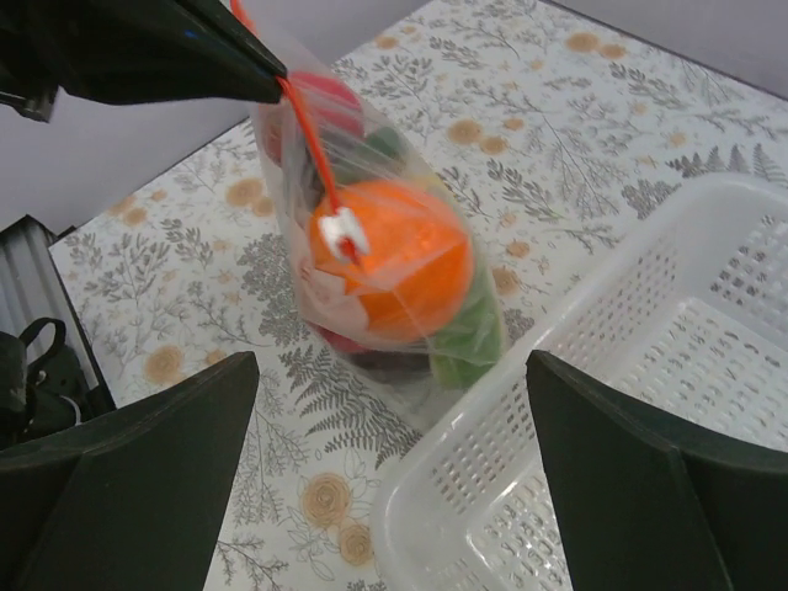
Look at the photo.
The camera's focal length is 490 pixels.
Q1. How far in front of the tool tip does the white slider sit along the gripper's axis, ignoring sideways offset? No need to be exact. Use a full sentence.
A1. Along the tool axis, the white slider sits beyond the tool tip by 72 millimeters.

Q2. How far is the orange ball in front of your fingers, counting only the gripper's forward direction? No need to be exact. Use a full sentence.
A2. The gripper's remaining advance to be level with the orange ball is 57 millimeters.

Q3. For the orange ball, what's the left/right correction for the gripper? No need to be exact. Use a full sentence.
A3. To line the gripper up with the orange ball, it needs to move 8 millimeters to the right.

